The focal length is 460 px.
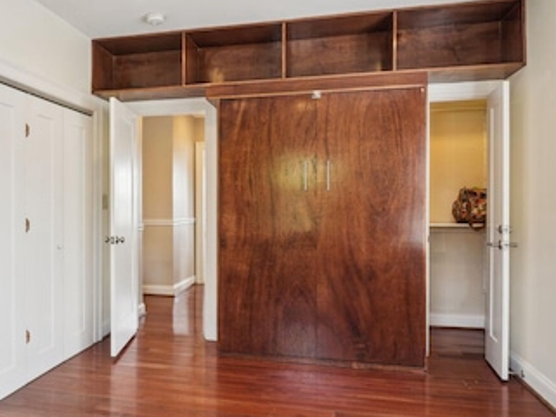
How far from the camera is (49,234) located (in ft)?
10.3

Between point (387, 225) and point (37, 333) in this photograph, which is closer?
point (37, 333)

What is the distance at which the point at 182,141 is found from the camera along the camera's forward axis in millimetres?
6108

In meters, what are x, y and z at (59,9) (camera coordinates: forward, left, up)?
(3.11, 1.58, 1.43)

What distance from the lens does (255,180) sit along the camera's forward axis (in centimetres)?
369

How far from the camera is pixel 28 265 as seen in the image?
114 inches

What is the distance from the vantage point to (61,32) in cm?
327

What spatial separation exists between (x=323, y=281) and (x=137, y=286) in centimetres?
176

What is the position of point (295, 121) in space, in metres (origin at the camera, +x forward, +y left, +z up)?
(3.64, -0.10, 0.67)

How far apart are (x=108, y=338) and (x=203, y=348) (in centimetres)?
90

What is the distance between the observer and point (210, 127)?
13.0 feet

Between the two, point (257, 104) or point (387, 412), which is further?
point (257, 104)

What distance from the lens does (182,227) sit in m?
6.20

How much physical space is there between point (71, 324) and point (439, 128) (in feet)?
12.5

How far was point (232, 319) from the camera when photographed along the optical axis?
12.2 ft

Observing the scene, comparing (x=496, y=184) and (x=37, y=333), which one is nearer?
(x=37, y=333)

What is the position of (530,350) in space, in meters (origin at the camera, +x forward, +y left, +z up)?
(3.32, -1.59, -0.92)

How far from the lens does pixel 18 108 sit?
277 centimetres

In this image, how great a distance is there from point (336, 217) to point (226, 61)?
165 centimetres

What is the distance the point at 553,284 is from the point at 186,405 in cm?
228

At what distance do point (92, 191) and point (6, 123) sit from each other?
121cm
